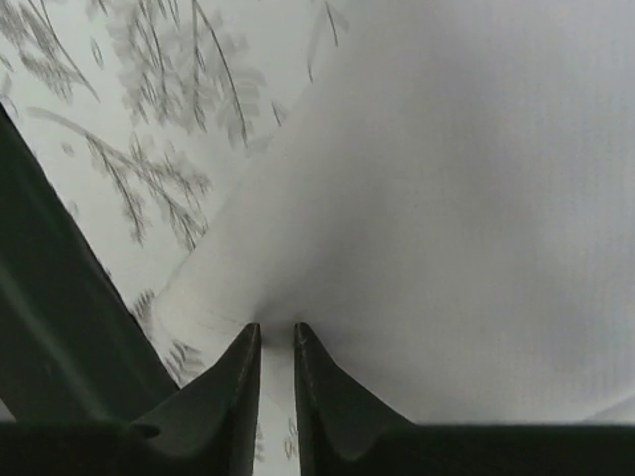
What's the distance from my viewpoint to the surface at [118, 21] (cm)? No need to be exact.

It's 13 cm away.

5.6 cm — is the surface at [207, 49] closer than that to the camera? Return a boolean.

False

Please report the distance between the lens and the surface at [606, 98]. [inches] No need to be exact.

The surface at [606, 98] sits about 4 in away.

